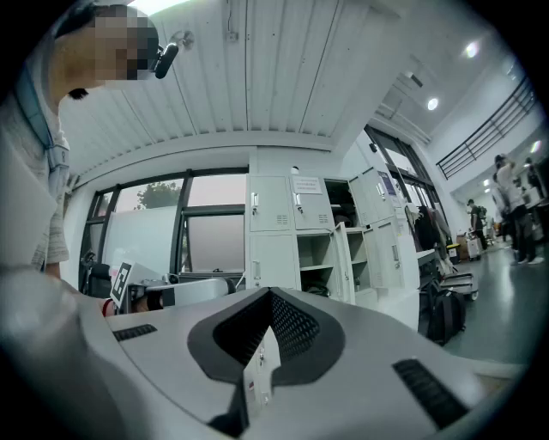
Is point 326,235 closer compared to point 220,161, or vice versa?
point 326,235

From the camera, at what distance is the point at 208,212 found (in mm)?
1531

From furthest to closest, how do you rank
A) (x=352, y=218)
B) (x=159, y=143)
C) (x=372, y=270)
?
(x=159, y=143)
(x=352, y=218)
(x=372, y=270)

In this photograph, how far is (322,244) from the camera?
99.3 cm

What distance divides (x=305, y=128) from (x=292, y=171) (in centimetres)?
112.6

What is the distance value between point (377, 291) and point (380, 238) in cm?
39.5

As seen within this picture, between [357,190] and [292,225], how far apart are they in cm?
64.2

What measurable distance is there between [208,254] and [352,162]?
246.2cm

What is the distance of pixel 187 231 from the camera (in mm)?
1525

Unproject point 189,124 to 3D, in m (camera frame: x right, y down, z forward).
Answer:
(-1.081, -1.314, 1.292)

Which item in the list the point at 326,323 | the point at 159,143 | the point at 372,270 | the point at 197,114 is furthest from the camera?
the point at 159,143

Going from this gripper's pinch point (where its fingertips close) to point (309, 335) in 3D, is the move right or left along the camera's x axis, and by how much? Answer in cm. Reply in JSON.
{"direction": "right", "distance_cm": 2.8}

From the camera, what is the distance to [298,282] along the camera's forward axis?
71.6 centimetres

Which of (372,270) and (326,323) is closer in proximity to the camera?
(326,323)

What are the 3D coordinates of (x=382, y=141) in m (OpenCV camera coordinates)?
(3.064, -2.279, 2.574)

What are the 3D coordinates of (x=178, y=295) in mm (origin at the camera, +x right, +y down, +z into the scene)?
(-90, 69, 101)

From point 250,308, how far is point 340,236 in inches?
26.91

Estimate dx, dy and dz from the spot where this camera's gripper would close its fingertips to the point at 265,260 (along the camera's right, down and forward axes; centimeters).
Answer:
(-2.7, 16.3, 63.7)

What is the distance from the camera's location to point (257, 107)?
125.3 centimetres

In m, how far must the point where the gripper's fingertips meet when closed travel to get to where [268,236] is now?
0.685

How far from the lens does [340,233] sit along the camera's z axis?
64.1 centimetres

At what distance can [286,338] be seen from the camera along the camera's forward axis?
75mm

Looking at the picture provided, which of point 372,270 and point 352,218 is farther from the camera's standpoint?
point 352,218

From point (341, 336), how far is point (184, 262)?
1823 millimetres

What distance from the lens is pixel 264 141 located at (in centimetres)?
156.6

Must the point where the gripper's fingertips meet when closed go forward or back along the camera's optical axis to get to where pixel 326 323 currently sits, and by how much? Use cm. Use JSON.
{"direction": "back", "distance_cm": 5.5}

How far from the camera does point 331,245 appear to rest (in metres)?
0.837
